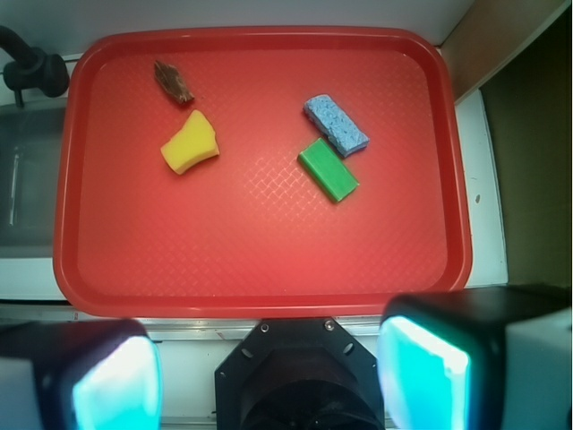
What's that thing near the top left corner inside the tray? A small brown piece, like a wood chip
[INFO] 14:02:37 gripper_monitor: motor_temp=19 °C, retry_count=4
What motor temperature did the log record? The log recorded a motor temperature of 19 °C.
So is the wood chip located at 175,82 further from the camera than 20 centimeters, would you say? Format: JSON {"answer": true}
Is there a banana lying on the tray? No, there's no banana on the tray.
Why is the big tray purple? The tray is actually red, not purple.
